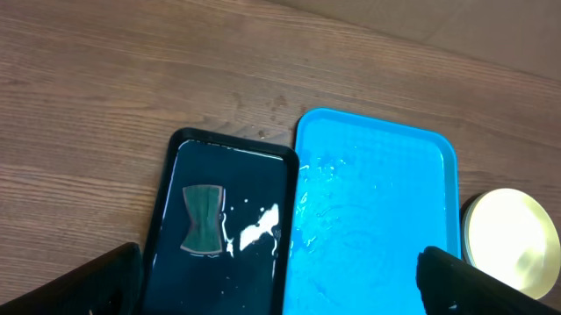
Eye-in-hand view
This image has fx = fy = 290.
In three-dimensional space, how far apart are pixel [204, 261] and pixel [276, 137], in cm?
Pixel [276, 137] lies at a distance from pixel [204, 261] of about 21.7 cm.
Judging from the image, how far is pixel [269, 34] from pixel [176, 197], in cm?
The vector from pixel [269, 34] to pixel [176, 197] has a length of 32.6 cm.
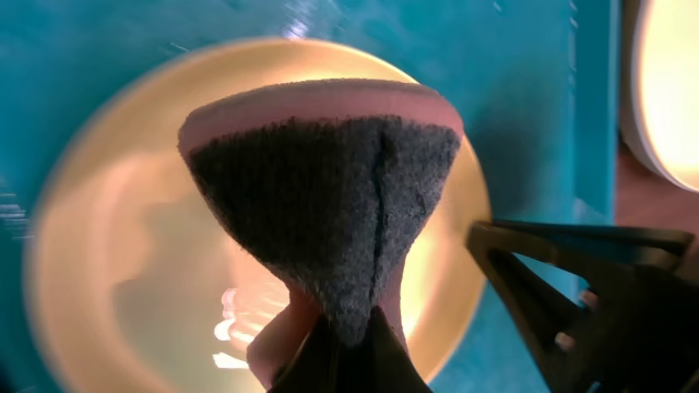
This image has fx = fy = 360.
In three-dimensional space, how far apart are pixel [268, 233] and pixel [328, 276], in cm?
Pixel [328, 276] lies at a distance from pixel [268, 233] of about 1.5 cm.
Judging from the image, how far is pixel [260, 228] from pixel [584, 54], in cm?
The vector from pixel [260, 228] to pixel [584, 54] has a length of 20.8 cm.
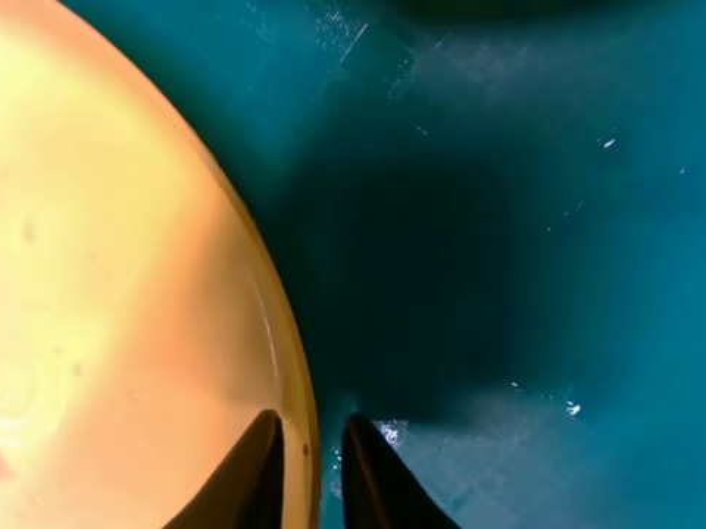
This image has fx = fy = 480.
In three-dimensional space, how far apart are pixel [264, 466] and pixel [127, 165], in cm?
Pixel [127, 165] lies at a distance from pixel [264, 466] of about 7.0 cm.
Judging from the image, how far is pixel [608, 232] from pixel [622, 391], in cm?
The vector from pixel [608, 232] to pixel [622, 391] has a length of 3.2 cm.
